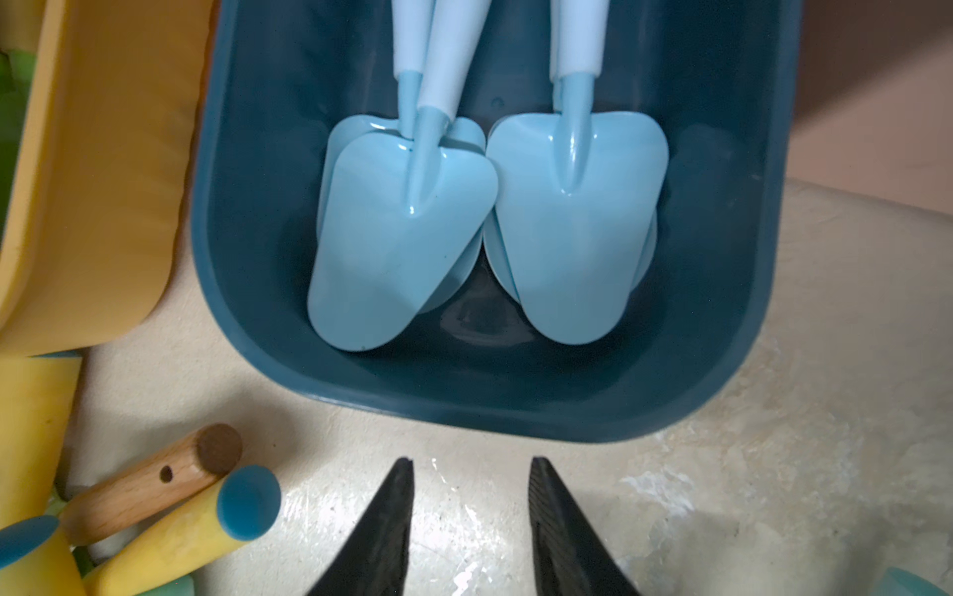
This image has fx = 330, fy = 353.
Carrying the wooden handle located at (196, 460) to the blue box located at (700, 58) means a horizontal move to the right in the frame.
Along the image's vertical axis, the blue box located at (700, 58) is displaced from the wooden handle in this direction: up.
